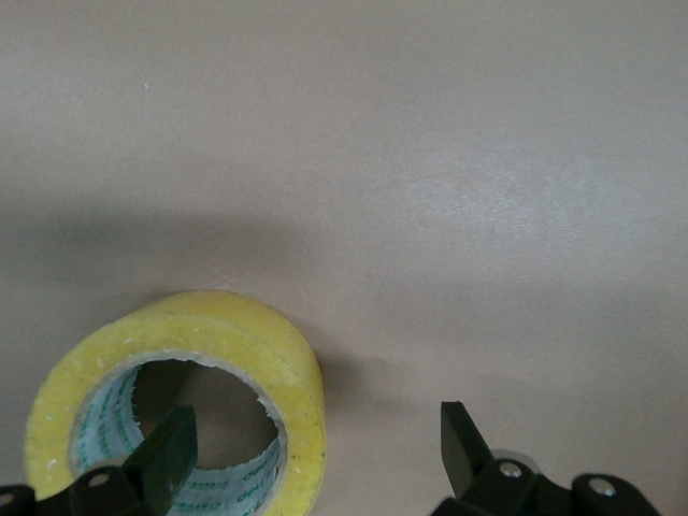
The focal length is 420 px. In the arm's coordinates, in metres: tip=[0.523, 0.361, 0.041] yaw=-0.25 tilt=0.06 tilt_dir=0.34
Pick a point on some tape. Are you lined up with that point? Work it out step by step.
Tape: pixel (82, 421)
Going straight down, the gripper lands at: (319, 411)
Error right in the image ≈ -0.090 m
Error up in the image ≈ 0.000 m
Image right, in the arm's axes = (cos(yaw), sin(yaw)) = (cos(-0.25), sin(-0.25)) = (0.969, -0.247)
Image up, in the arm's axes = (-sin(yaw), cos(yaw)) = (0.247, 0.969)
Move = error right · image right + error up · image up = -0.090 · (0.969, -0.247) + 0.000 · (0.247, 0.969) = (-0.087, 0.022) m
Goal = tip + move = (0.523, 0.361) + (-0.087, 0.022) = (0.436, 0.383) m
Length of the move = √((-0.087)² + 0.022²) = 0.090 m
Lined up (within 0.02 m)? 0.090 ≥ 0.02, so no
